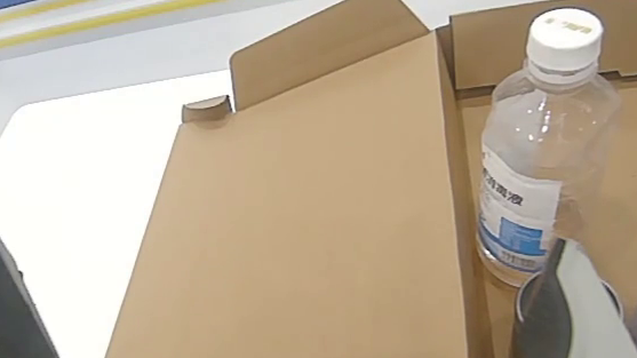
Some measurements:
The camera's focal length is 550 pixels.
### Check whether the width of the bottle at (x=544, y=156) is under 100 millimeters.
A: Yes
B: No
A

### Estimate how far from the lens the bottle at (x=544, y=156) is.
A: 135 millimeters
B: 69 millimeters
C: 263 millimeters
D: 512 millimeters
C

